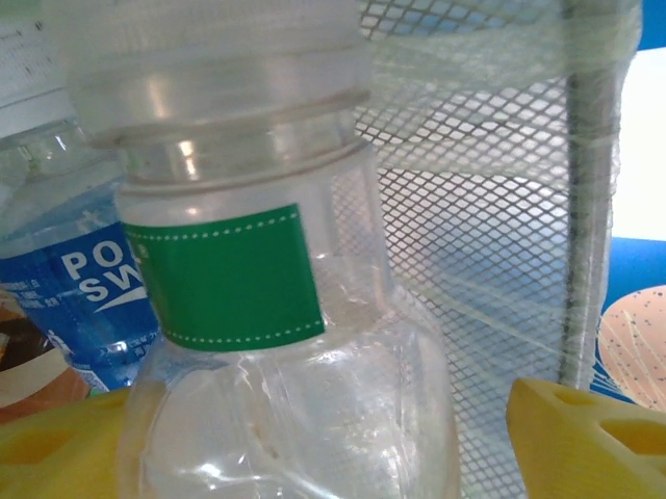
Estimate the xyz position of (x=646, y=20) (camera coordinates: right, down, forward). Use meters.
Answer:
(0.160, -0.117, 0.208)

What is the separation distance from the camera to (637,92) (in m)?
0.23

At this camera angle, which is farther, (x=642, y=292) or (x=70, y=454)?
(x=642, y=292)

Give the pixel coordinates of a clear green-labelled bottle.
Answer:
(271, 343)

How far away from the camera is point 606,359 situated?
35.2cm

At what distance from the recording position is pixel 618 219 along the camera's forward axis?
0.28 meters

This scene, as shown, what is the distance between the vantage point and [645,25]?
210mm

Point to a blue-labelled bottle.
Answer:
(78, 301)

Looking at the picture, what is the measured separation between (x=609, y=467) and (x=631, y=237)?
0.28 metres

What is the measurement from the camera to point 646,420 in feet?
0.23

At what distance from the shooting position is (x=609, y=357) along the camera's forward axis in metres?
0.35

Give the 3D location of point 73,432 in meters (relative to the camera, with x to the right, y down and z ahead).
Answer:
(-0.044, 0.031, 0.069)

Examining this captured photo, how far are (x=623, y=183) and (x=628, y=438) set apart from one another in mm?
245

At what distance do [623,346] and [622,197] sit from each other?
144 mm

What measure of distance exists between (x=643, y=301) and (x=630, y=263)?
0.04m

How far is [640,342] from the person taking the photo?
0.32m

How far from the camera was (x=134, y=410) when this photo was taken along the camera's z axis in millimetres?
78
